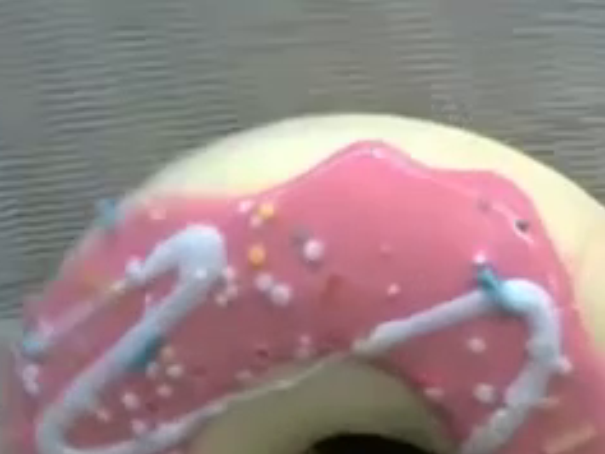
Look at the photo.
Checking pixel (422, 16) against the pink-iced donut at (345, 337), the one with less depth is the pink-iced donut at (345, 337).
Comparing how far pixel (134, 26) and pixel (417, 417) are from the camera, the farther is pixel (134, 26).
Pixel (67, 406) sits 87 mm from the camera.
